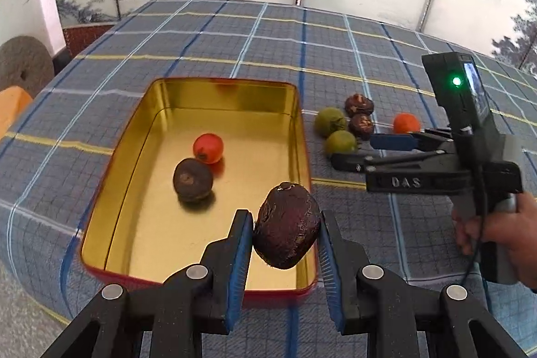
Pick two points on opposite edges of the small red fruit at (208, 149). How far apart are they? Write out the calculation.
Real size ≈ 3.1 cm
Opposite edges: (192, 149), (223, 149)
Size in pixels = 223 − 192 = 31 px
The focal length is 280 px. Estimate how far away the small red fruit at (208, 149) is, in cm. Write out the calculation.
Depth = focal length × real size ÷ size in pixels = 280 × 3.1 ÷ 31 = 28.0 cm
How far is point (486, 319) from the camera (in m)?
0.048
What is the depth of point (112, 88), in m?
0.371
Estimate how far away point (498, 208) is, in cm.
17.1
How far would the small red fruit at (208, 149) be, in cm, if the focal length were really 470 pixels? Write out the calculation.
Depth = focal length × real size ÷ size in pixels = 470 × 3.1 ÷ 31 = 47.0 cm
